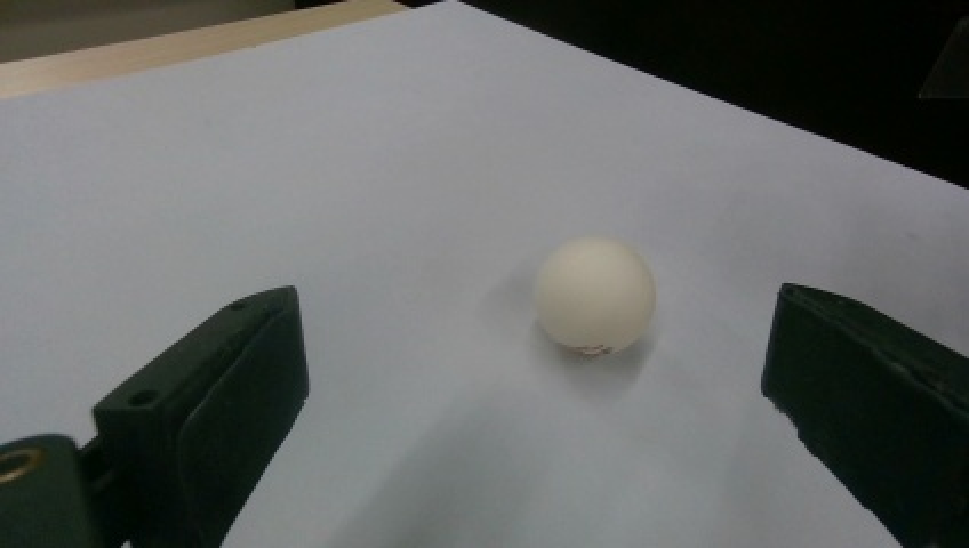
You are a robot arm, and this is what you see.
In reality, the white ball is 3.8 cm wide.
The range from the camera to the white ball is 15.3 cm.
